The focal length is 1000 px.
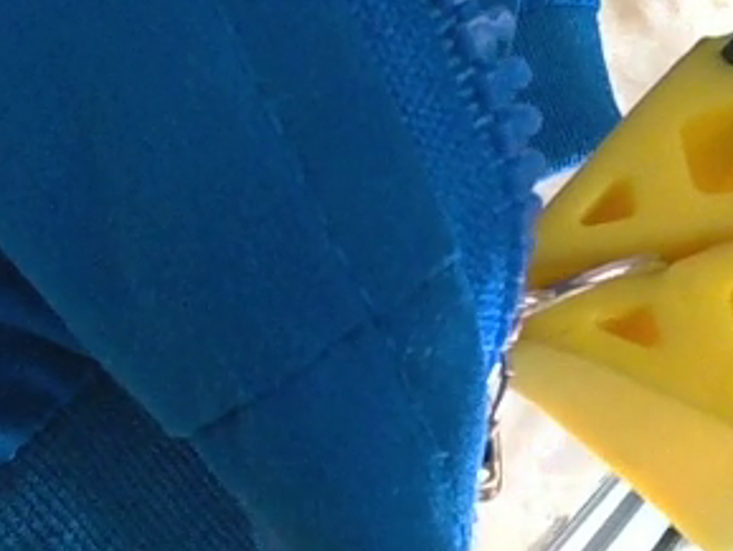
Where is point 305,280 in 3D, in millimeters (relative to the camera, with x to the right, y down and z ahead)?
(-4, 0, 71)

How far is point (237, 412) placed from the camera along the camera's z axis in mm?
72

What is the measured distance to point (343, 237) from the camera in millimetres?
72

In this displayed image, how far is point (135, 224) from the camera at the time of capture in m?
0.071

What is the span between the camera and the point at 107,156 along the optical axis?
7.0 cm

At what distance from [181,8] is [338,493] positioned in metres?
0.035

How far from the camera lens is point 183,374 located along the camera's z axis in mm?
72

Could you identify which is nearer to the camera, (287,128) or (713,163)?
(287,128)

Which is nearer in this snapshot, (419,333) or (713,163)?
(419,333)

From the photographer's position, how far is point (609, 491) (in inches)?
13.66

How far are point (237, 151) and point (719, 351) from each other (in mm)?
52

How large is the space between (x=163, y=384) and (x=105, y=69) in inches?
0.88

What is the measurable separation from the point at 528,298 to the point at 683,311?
0.053 feet

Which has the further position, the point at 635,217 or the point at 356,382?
the point at 635,217

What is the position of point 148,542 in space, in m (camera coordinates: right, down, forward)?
(-0.030, 0.037, 0.139)

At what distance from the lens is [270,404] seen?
0.234 feet

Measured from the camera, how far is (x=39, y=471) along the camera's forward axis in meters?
0.131

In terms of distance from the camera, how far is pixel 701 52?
0.111 meters

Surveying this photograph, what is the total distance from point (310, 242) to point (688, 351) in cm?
4.4

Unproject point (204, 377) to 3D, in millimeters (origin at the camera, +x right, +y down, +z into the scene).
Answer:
(-11, 7, 71)
